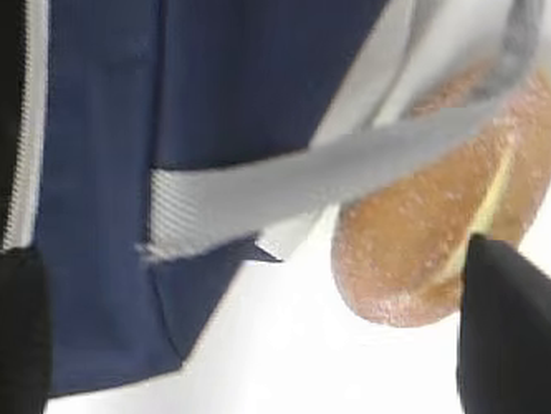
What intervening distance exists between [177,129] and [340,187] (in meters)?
0.054

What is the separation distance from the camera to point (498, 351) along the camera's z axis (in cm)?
10.7

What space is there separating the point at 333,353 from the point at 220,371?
0.060 meters

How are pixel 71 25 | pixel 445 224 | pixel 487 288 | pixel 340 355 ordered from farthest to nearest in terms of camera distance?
pixel 340 355, pixel 445 224, pixel 71 25, pixel 487 288

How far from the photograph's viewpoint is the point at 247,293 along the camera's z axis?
39.1 centimetres

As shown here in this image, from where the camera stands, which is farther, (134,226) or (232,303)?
(232,303)

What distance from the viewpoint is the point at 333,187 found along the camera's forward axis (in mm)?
203

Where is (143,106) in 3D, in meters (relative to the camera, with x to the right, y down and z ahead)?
(-0.027, -0.020, 0.164)

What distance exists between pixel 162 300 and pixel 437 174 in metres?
0.132

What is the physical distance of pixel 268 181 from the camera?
18.7 cm

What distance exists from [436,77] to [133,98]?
0.202 meters

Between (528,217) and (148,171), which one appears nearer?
(148,171)

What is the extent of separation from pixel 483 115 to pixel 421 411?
174 millimetres

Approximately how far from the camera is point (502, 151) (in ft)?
0.926

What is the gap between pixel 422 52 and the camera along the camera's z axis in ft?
1.111

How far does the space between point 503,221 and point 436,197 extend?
0.085ft

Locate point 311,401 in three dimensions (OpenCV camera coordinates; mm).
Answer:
(17, 89, 386)

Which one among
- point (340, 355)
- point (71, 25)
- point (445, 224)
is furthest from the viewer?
point (340, 355)

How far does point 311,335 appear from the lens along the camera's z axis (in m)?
0.381

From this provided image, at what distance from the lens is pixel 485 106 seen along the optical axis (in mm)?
236

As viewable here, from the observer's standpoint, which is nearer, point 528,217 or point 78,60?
point 78,60

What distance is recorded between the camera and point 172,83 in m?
0.164

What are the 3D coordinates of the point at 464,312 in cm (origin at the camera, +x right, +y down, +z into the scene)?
(2.7, 1.5, 12.0)
